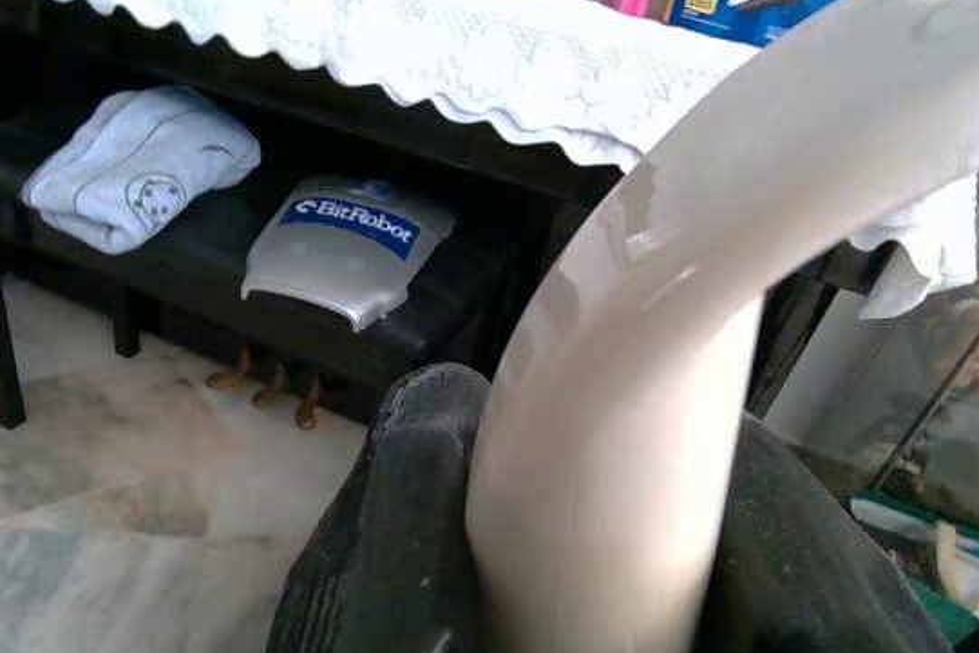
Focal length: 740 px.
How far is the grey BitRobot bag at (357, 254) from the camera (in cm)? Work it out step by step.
True size ≈ 16.9 cm
Edge pixels: (266, 226), (418, 273)
Size in pixels = √((418 - 266)² + (273 - 226)²) = 159 px
Depth = focal length × true size / size in pixels = 740 × 16.9 / 159 = 78.7 cm
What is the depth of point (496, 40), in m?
0.608
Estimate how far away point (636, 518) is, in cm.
5.7
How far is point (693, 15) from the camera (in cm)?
61.5
